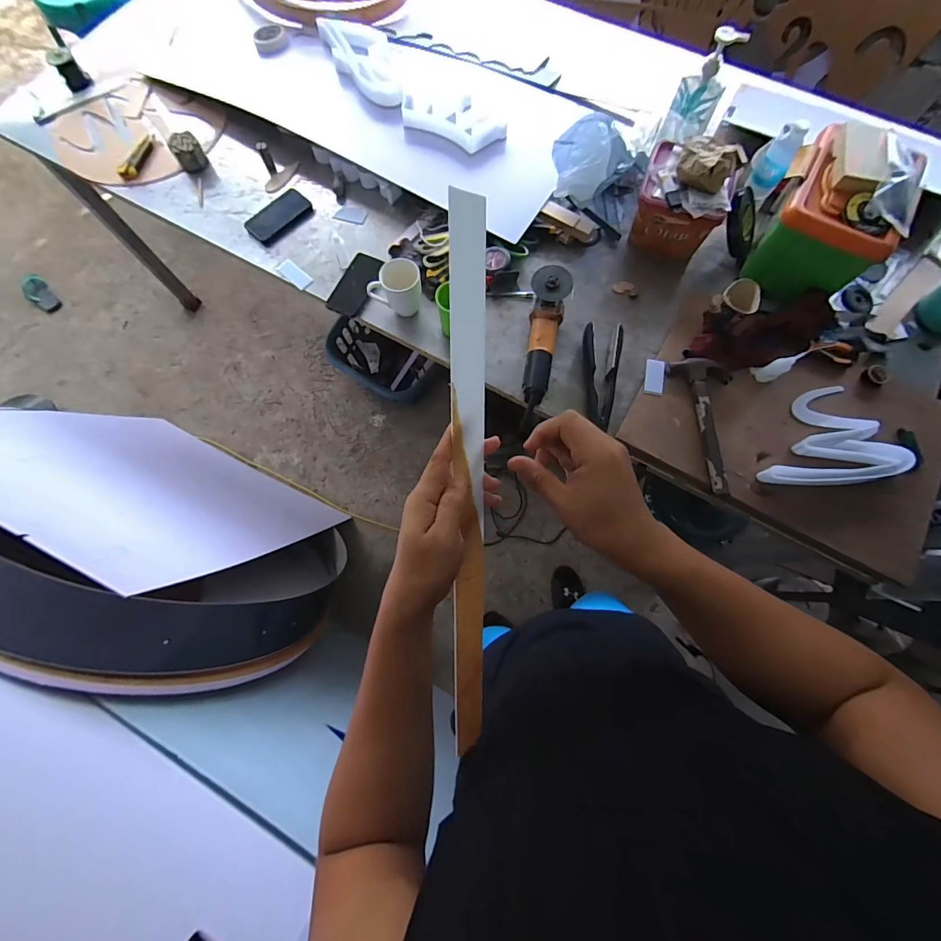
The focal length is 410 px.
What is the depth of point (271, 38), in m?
1.11
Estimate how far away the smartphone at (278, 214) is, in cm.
102.9
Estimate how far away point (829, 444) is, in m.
0.80
